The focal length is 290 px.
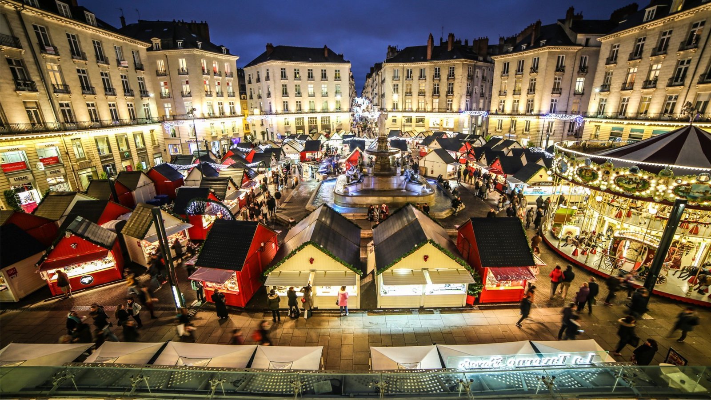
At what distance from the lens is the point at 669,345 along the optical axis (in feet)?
27.1

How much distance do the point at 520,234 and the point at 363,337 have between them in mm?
6314

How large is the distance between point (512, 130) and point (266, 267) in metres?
44.1

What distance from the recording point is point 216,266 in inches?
376

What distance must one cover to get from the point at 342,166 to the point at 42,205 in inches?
848

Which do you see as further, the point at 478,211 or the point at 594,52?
the point at 594,52

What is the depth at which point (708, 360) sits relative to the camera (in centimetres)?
775

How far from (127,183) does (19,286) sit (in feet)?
33.6

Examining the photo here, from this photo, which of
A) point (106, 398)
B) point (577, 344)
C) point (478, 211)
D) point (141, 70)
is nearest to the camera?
point (106, 398)

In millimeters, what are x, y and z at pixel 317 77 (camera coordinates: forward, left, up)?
(52000, 6752, 22095)

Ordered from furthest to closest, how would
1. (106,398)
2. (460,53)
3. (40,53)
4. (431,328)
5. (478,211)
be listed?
1. (460,53)
2. (40,53)
3. (478,211)
4. (431,328)
5. (106,398)

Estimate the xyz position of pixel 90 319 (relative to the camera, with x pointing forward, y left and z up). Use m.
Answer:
(9.86, 9.02, -4.08)

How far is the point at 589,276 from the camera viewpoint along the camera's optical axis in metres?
12.0

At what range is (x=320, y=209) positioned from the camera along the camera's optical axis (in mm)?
11852

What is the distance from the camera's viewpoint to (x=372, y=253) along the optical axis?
37.8 feet

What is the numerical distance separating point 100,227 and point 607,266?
21160 millimetres

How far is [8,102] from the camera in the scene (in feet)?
68.7

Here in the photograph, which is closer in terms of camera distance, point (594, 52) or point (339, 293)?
point (339, 293)

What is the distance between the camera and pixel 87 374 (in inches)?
201

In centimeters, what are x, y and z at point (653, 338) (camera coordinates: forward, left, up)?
(857, -883, -410)

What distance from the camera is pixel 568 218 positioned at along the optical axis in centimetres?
1639

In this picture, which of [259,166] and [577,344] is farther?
[259,166]

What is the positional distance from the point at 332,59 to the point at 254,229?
50.1 meters
